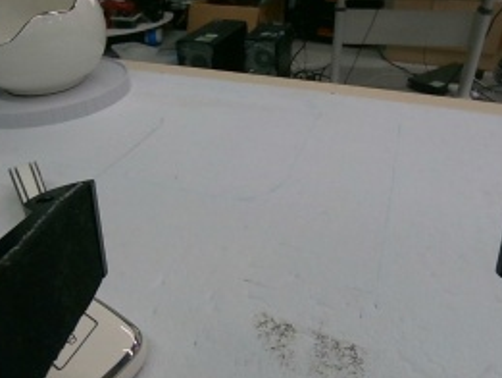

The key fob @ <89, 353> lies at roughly 167 mm from the camera.
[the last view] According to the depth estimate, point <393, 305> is 202 mm from the camera.
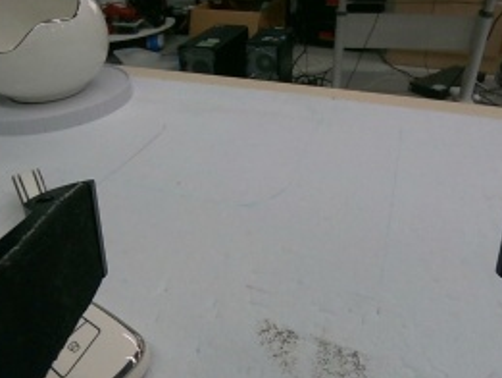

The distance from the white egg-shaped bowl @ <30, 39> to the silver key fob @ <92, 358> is 289 mm.
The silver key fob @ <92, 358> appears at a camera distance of 169 mm.
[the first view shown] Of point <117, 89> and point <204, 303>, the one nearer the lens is point <204, 303>.
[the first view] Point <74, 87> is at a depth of 412 mm.
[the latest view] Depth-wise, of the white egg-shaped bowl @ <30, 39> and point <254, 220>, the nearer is point <254, 220>.
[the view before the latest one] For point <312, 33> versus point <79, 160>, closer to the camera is point <79, 160>.
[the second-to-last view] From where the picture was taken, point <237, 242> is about 241 mm away.
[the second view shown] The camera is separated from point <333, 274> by 223 mm.
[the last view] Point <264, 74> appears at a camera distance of 1809 mm.
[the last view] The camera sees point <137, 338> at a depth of 176 mm.
